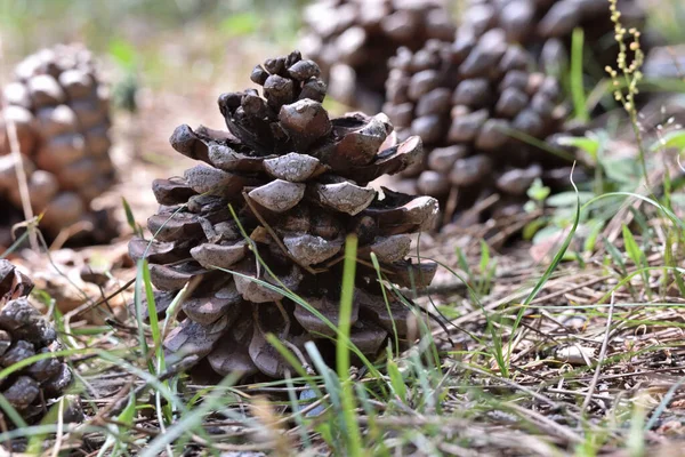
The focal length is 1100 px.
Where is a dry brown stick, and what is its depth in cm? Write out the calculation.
Pixel: (601, 358)
Edges: (583, 411), (612, 294)
Apparent span = √((612 - 583)² + (411 - 294)²) = 121 px
Actual span ≈ 3.3 cm
Depth = focal length × actual span / apparent span = 1100 × 3.3 / 121 = 30.0 cm
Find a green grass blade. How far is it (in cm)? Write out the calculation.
Pixel: (578, 77)
Edges: (575, 29), (581, 121)
Apparent span = √((581 - 575)² + (121 - 29)²) = 92 px
Actual span ≈ 4.8 cm
Depth = focal length × actual span / apparent span = 1100 × 4.8 / 92 = 57.4 cm
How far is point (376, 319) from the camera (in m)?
0.33
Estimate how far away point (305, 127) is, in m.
0.33
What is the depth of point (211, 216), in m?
0.34
